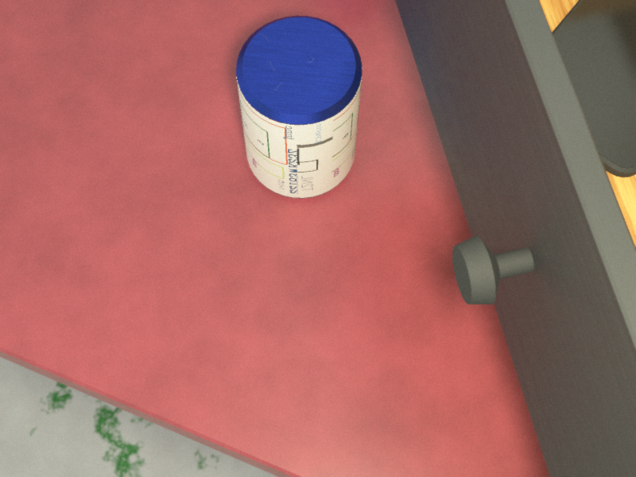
Compute the depth of the can at (300, 104) in camera coordinates. Roughly is fine.
Answer: roughly 56 cm
please estimate depth for the spot at pixel (141, 251)
Roughly is fine.
Answer: roughly 65 cm
what depth is the spot at pixel (532, 22) at
Roughly is fine.
Answer: roughly 35 cm
For this image, determine the depth of the spot at pixel (260, 243). Roughly is fine.
Answer: roughly 65 cm
Which has the lower depth value, the spot at pixel (293, 114) or the spot at pixel (388, 147)?
Answer: the spot at pixel (293, 114)
i need the depth for the spot at pixel (308, 47)
Roughly is fine.
Answer: roughly 58 cm
dist the spot at pixel (532, 22) to the can at (300, 104)? Roughly is fine.
Answer: roughly 23 cm
From the spot at pixel (308, 47), how far is the spot at pixel (293, 114)? Roughly is fine.
Answer: roughly 5 cm
